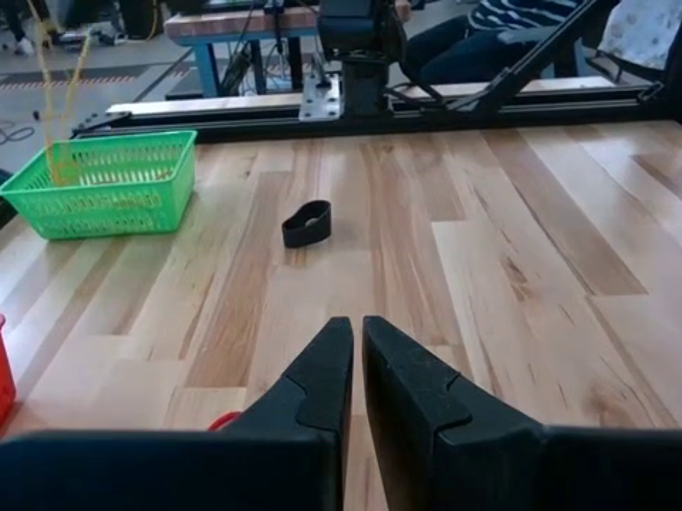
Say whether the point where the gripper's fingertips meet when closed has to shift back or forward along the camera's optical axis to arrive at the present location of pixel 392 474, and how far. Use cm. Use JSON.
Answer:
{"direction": "back", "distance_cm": 3.1}

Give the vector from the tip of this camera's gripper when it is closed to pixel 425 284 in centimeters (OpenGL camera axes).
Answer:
(5.6, -0.1, -22.7)

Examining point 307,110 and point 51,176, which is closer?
point 51,176

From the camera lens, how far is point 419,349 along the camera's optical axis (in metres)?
0.087

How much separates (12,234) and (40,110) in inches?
156.18

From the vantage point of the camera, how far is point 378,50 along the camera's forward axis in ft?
1.663

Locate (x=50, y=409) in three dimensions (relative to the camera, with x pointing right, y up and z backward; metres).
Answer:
(-0.170, -0.090, -0.258)

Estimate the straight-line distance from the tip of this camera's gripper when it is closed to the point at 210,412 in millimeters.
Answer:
178

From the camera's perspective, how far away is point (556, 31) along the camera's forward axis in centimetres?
51.0

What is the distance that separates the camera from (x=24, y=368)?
28.4 cm

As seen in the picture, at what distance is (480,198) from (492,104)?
7.05 inches

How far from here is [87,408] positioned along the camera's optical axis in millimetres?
258

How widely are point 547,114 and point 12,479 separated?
0.616 meters

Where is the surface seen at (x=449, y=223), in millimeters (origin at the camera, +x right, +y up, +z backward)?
(93, 27, -400)

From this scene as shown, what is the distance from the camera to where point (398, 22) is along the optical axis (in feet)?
1.635

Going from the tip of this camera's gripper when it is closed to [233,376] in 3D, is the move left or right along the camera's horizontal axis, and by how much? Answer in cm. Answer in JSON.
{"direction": "left", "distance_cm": 6.9}

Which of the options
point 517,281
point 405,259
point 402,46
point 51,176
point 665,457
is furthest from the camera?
point 402,46

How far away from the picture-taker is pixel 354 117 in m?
0.564

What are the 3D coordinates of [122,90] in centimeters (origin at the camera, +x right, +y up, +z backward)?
(-181.6, 137.8, -373.7)

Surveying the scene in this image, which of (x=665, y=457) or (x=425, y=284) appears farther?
(x=425, y=284)

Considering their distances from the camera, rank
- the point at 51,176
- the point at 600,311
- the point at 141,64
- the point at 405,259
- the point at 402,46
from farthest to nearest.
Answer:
the point at 141,64, the point at 402,46, the point at 51,176, the point at 405,259, the point at 600,311

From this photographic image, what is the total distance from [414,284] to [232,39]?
140.1 centimetres

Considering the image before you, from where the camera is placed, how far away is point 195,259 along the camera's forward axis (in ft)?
1.230

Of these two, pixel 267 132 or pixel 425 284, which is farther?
pixel 267 132

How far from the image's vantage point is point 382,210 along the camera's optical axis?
423 mm

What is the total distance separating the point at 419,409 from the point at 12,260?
17.17 inches
